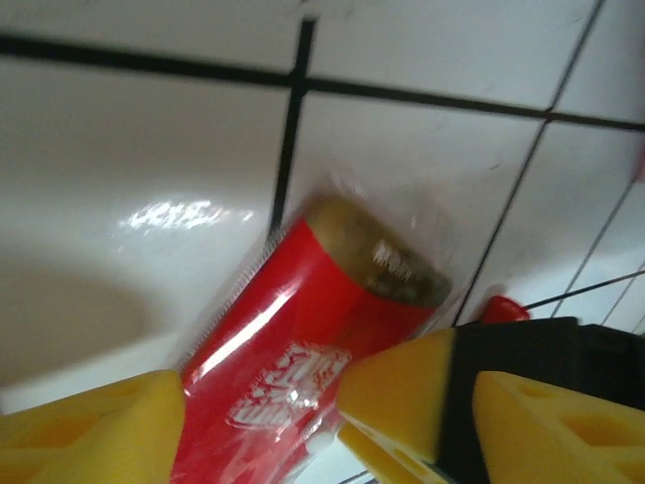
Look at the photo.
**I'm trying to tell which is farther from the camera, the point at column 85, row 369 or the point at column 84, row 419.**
The point at column 85, row 369.

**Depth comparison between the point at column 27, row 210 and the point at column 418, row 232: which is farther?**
The point at column 418, row 232.

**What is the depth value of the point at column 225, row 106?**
8.3 cm.

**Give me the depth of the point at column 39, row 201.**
7.5 cm.

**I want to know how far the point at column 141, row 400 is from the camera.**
7.5 cm.

